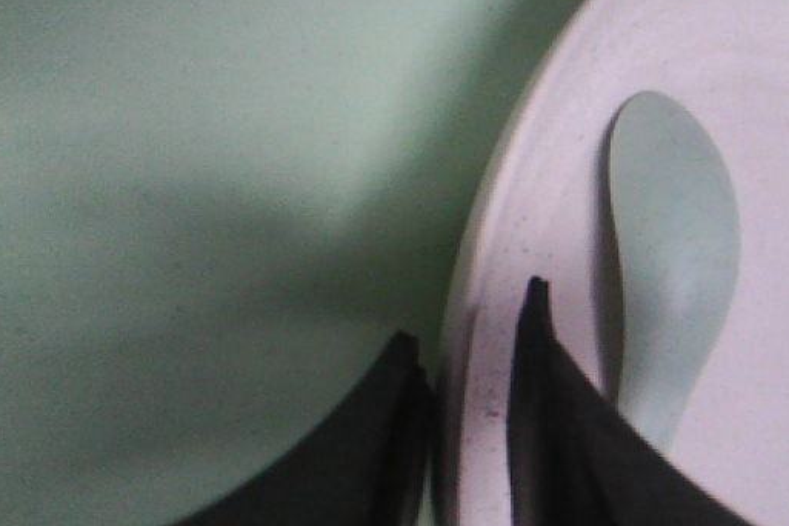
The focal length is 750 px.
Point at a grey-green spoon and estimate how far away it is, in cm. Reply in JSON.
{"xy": [675, 216], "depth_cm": 16.4}
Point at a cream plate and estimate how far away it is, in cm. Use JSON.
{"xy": [774, 5], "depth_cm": 18.7}
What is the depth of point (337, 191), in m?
0.139
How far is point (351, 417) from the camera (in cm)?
9.1
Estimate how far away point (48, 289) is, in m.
0.114
